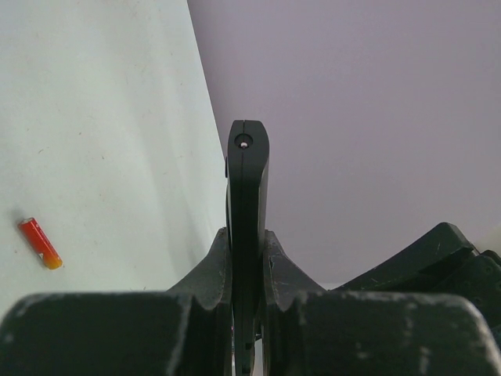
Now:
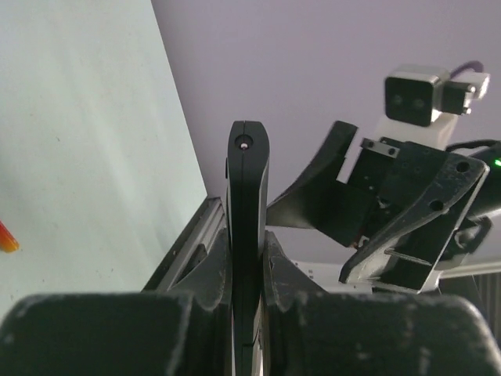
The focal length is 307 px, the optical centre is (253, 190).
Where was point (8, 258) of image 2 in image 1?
[51, 275]
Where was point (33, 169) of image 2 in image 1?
[78, 186]
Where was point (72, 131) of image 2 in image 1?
[115, 149]
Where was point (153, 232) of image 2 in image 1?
[184, 250]
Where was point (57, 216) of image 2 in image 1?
[97, 233]
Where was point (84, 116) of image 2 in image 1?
[127, 134]
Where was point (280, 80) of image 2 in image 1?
[315, 100]
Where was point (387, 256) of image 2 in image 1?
hidden
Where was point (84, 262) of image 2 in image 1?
[119, 280]
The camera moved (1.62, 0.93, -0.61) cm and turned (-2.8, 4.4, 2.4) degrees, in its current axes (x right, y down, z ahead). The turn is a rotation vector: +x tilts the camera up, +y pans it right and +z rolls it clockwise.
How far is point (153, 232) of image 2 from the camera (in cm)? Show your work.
Same point in image 1: (184, 250)
Lens distortion: small
Without the rotation = (184, 250) rotated by (2.8, -4.4, -2.4) degrees = (162, 239)
Shift in x = 162 - 153 = 9 px, too small to triangulate
Estimated depth ≈ 45.5 cm
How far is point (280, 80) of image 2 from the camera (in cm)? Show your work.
Same point in image 1: (315, 100)
Lens distortion: small
Without the rotation = (315, 100) rotated by (2.8, -4.4, -2.4) degrees = (287, 83)
Shift in x = 287 - 280 = 7 px, too small to triangulate
Estimated depth ≈ 68.2 cm
